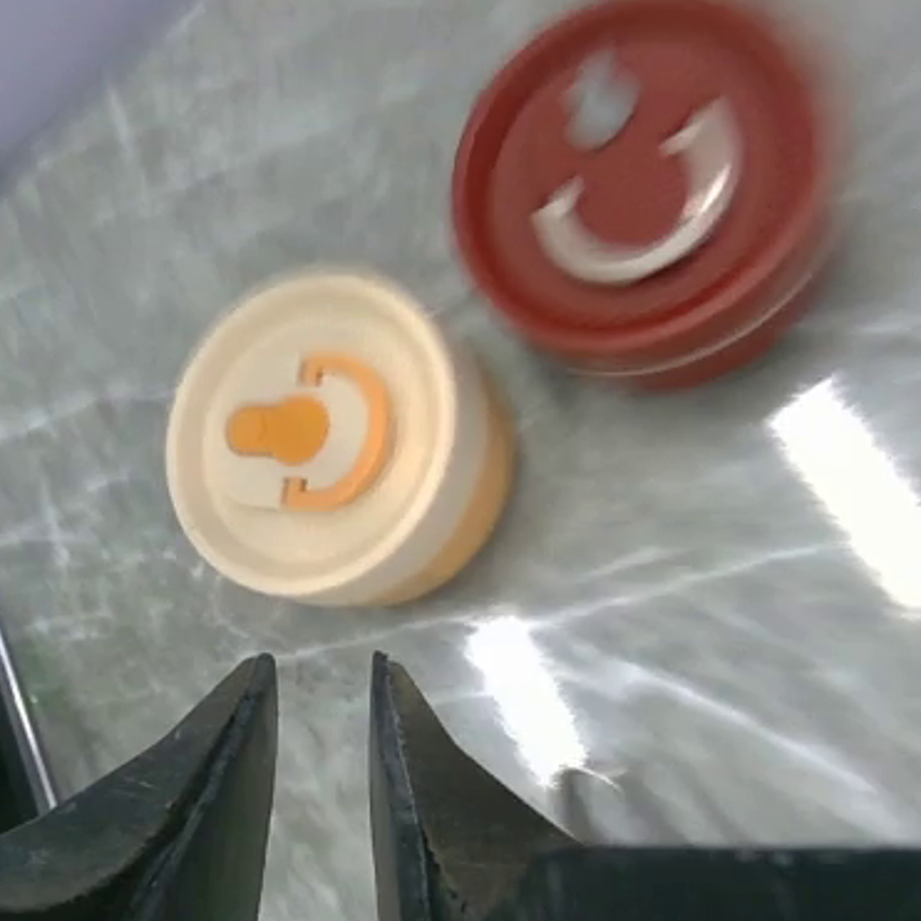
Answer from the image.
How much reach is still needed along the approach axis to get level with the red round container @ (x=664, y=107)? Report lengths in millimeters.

209 millimeters.

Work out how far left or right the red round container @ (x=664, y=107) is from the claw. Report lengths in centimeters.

Right: 9.7 centimeters.

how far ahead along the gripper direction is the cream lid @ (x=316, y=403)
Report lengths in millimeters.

175 millimeters.

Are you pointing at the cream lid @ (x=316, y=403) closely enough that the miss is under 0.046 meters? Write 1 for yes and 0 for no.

0

